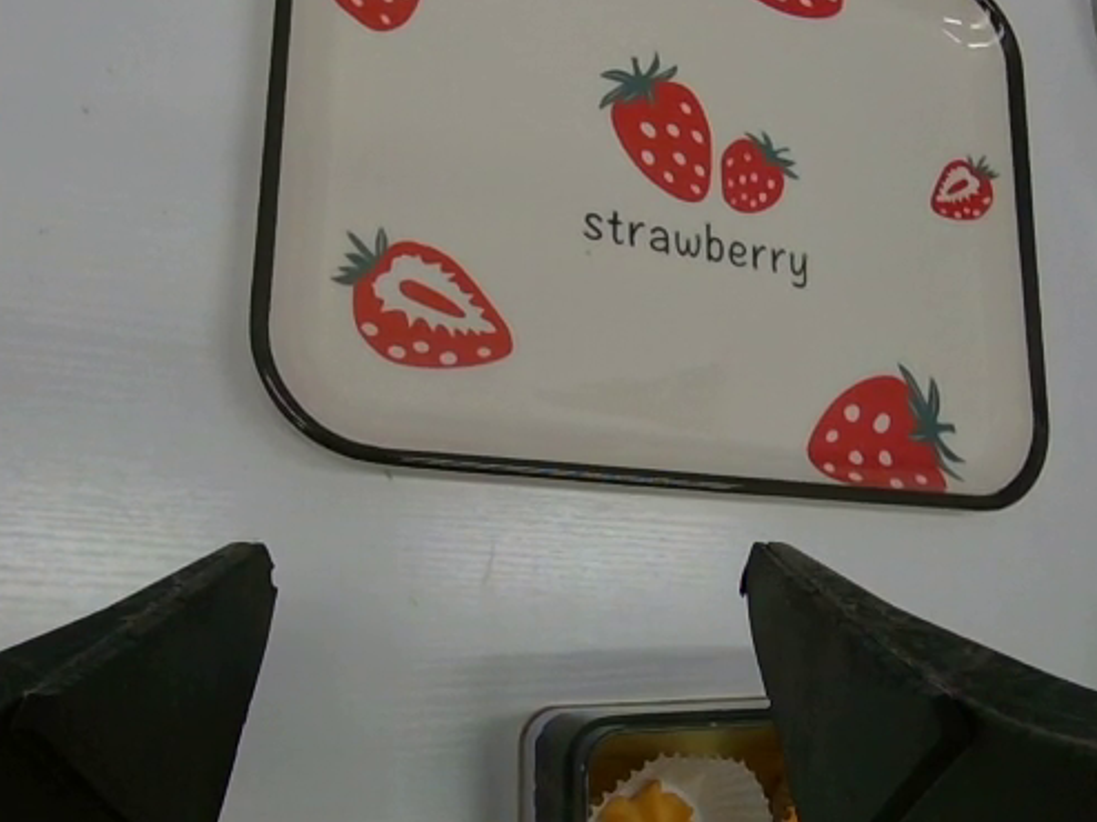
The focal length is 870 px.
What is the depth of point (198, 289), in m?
0.288
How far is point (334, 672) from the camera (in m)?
0.287
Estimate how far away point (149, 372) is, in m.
0.279
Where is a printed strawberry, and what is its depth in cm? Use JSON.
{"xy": [660, 123], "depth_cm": 36.3}
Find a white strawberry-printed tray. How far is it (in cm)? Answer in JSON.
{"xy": [640, 201], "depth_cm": 35.4}
